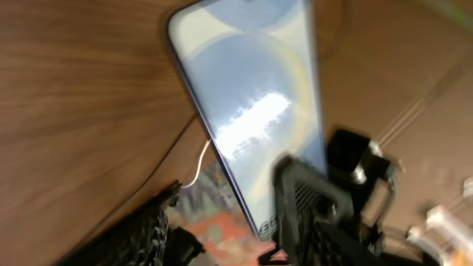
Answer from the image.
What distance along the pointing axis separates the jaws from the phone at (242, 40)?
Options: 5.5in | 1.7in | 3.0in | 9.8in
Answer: 1.7in
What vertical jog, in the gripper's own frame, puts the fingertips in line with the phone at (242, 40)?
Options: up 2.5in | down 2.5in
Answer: up 2.5in
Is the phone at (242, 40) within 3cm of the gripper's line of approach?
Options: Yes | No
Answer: No
